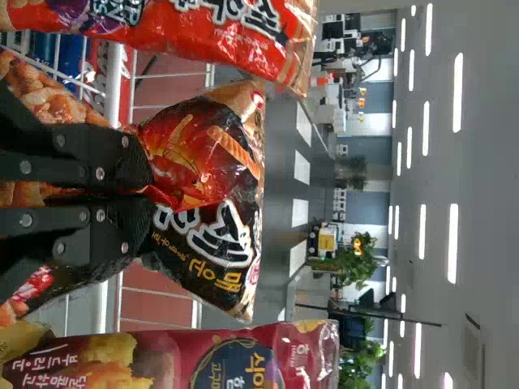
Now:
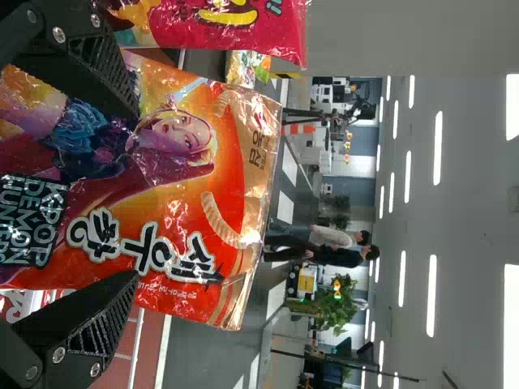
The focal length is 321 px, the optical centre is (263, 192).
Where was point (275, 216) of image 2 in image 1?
[292, 176]
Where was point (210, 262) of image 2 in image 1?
moved
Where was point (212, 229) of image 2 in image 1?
moved
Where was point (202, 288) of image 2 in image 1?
moved
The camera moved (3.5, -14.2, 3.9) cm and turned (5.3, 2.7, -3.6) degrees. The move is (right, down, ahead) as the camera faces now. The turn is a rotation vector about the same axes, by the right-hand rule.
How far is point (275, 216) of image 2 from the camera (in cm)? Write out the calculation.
In image 1: (292, 176)
Lens distortion: small
Corrected for the turn = (292, 176) rotated by (-5.3, -2.7, 3.6) degrees = (277, 207)
Parallax in y = 207 − 216 = -9 px, too small to triangulate
Estimated depth ≈ 552.1 cm
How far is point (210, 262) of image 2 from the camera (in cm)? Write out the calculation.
In image 1: it moved, so can't triangulate
Estimated depth ≈ 20.7 cm
